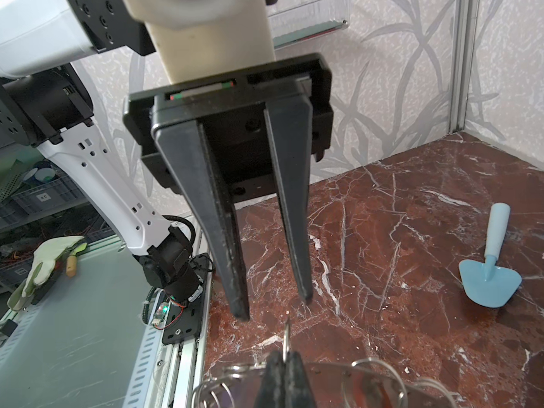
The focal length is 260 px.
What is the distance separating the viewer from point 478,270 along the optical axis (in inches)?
15.12

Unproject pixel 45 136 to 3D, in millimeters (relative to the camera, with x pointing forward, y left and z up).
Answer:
(331, 274, 77)

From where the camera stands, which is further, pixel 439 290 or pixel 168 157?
pixel 439 290

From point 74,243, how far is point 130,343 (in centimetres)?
49.8

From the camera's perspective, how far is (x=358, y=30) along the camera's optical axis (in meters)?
0.627

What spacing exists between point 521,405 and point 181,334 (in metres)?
0.474

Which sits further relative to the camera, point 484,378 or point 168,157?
point 484,378

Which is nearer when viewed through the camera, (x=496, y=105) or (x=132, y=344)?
(x=132, y=344)

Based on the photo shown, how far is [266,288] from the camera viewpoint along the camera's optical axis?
1.635 feet

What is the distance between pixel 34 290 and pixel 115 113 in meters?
0.467

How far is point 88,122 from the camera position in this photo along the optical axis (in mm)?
371

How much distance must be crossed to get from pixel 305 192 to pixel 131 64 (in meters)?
0.675

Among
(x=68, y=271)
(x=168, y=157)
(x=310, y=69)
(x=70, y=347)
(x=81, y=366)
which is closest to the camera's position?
(x=168, y=157)

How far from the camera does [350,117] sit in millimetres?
729

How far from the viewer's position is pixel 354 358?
35.5 cm

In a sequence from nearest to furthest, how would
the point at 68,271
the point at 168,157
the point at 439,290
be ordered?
the point at 168,157 → the point at 439,290 → the point at 68,271

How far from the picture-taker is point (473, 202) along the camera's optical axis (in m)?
0.499

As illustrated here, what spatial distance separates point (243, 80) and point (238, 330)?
41.4 centimetres

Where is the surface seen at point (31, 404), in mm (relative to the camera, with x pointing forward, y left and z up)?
(459, 417, -328)

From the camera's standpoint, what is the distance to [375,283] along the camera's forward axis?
43.3 cm

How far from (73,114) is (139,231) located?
17.1cm

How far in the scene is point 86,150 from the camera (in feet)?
1.207

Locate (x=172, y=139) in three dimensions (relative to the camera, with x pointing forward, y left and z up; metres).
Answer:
(0.112, 0.041, 0.025)
